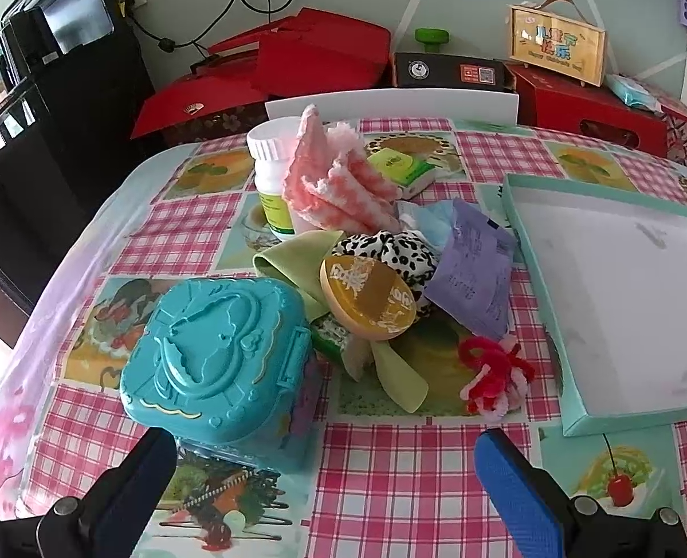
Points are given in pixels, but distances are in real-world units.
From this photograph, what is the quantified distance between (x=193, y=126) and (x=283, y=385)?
71.7 centimetres

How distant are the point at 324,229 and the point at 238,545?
0.203 meters

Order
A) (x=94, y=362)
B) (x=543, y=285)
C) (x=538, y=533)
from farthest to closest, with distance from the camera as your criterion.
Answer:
(x=94, y=362) → (x=543, y=285) → (x=538, y=533)

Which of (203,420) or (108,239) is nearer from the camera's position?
(203,420)

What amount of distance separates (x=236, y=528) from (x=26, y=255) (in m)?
0.661

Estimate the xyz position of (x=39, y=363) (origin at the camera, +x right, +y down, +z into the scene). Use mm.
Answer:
(-294, 69, 239)

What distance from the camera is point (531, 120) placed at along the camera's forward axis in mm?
498

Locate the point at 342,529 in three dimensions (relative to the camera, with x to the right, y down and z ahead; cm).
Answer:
(0.1, 12.5, 14.4)

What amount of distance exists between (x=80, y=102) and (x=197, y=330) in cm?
66.9

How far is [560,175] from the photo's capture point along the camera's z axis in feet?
1.102

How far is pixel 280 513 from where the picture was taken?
15.3 centimetres

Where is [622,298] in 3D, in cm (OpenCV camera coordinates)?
(22.0, 0.5, 21.3)

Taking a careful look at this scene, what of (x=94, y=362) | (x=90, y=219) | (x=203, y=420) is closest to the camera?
(x=203, y=420)

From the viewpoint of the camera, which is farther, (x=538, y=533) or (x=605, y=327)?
(x=605, y=327)

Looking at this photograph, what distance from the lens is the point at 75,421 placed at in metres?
0.197

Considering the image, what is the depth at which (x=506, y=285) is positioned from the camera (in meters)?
0.214

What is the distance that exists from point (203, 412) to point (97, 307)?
0.244m

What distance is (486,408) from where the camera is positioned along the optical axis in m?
0.166

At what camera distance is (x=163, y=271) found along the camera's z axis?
299 mm

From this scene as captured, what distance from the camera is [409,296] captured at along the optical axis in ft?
0.591

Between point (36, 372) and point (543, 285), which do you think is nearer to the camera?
point (543, 285)

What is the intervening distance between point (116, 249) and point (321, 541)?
0.352m

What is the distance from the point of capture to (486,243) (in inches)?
9.35
